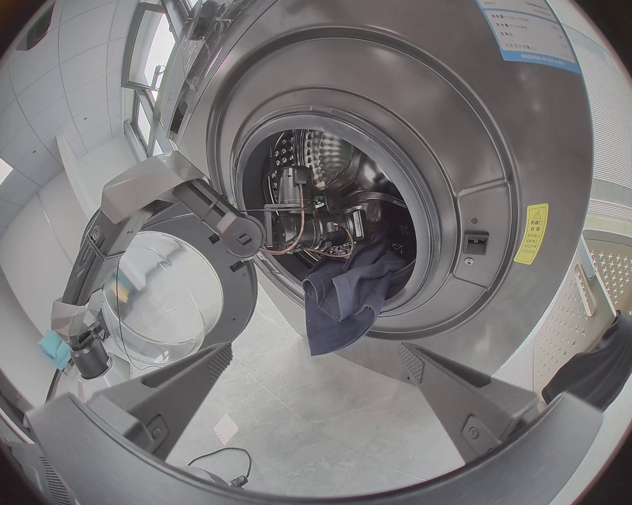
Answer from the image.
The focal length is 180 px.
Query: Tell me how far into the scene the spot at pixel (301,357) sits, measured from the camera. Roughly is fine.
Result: ~23 inches
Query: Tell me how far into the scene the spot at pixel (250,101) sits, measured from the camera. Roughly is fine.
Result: ~6 inches
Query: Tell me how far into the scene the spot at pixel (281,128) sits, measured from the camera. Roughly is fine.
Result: ~6 inches
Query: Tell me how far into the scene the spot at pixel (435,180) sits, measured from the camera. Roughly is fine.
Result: ~5 inches
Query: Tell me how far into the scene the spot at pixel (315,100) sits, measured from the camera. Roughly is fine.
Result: ~5 inches
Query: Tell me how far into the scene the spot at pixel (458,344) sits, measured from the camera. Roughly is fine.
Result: ~8 inches
